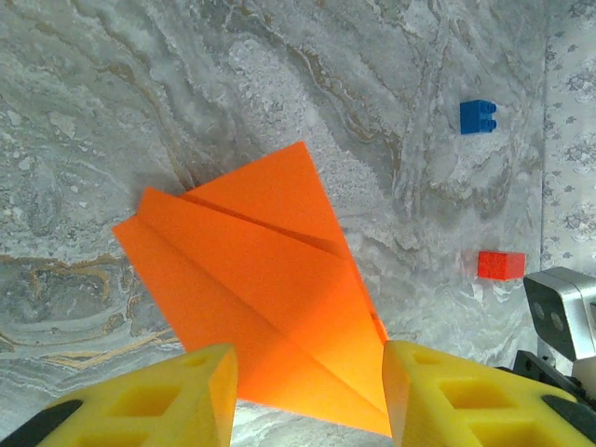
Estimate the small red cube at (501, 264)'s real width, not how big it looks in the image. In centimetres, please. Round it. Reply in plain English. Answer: The width across the small red cube at (501, 264) works out to 3 cm.
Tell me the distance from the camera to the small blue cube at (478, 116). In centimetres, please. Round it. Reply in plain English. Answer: The distance from the camera to the small blue cube at (478, 116) comes out to 36 cm.
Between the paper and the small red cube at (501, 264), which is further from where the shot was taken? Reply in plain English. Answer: Out of the small red cube at (501, 264) and the paper, the one further from the camera is the small red cube.
